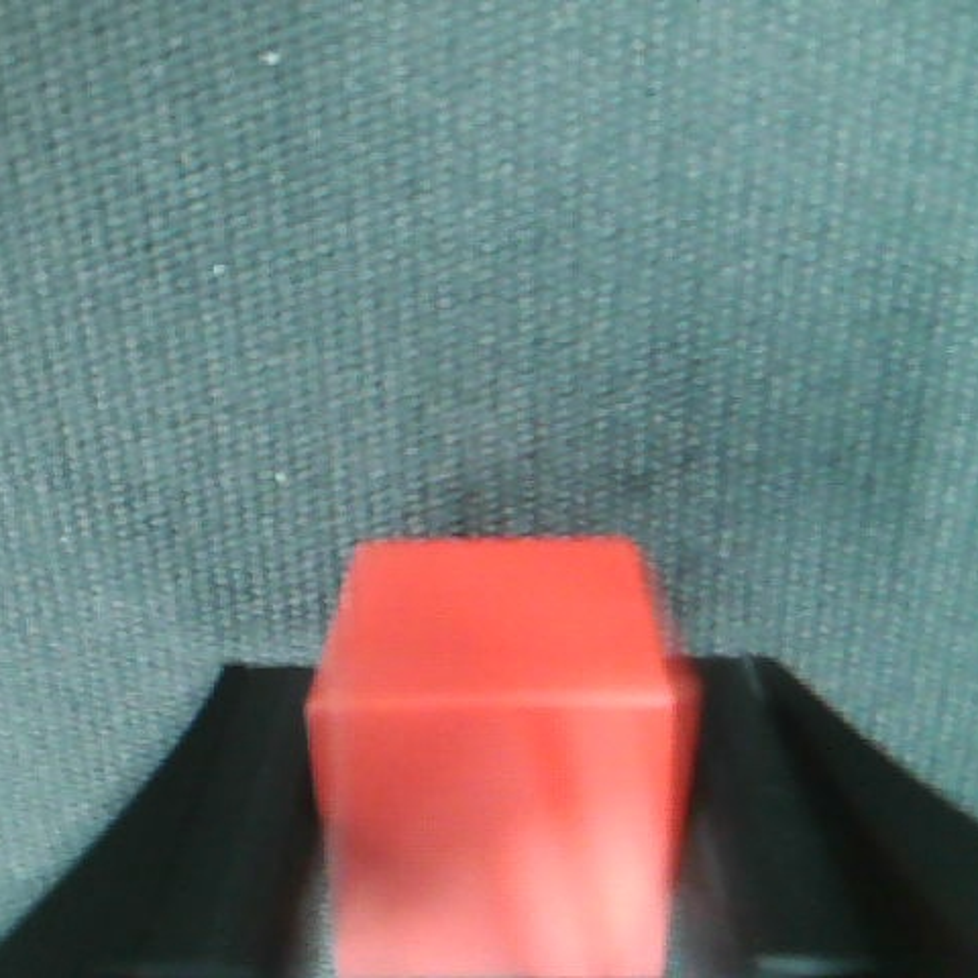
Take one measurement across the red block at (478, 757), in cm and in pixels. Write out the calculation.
Physical size ≈ 3.3 cm
Edges: (312, 757), (689, 757)
Apparent size = 689 - 312 = 377 px
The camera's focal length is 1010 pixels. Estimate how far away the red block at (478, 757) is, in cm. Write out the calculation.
Depth = focal length * physical size / apparent size = 1010 * 3.3 / 377 = 8.8 cm
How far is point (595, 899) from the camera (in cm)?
9.3
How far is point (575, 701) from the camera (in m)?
0.086
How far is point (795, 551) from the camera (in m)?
0.134
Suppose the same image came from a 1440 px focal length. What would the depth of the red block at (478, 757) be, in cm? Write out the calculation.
Depth = focal length * physical size / apparent size = 1440 * 3.3 / 377 = 12.6 cm
